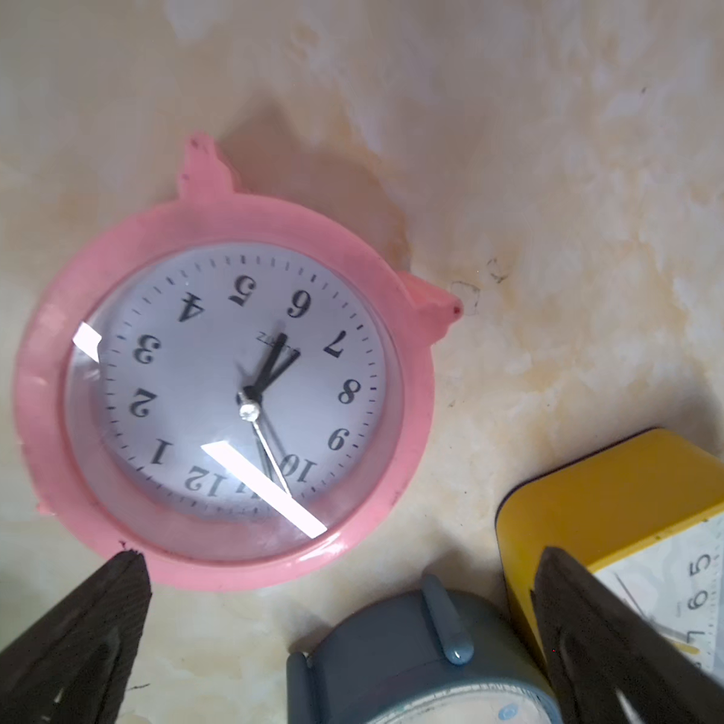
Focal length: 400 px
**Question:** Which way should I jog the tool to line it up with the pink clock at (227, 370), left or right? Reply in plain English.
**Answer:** To bring the tool in line with the pink clock at (227, 370), nudge it left.

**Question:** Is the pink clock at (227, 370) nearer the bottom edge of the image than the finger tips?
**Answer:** No.

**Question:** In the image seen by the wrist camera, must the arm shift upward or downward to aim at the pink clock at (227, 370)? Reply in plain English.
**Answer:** For the jaws to point directly at the pink clock at (227, 370), the camera frame direction is up.

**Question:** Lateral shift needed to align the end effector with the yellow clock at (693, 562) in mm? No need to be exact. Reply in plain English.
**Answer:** In the left-right direction, the yellow clock at (693, 562) is displaced from the claw by 154 millimetres to the right.

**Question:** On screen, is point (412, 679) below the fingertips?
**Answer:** Yes.

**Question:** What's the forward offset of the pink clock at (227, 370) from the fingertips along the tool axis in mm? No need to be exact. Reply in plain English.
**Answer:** Measured along the approach axis, the fingertips are short of the pink clock at (227, 370) by 31 millimetres.

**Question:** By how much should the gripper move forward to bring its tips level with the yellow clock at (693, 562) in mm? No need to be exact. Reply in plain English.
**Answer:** The forward distance from the fingertips along the gripper's axis to the yellow clock at (693, 562) is 53 millimetres.

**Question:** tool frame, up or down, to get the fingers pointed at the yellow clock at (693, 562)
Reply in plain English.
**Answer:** In the gripper frame, pointing straight at the yellow clock at (693, 562) requires the gripper to move down.

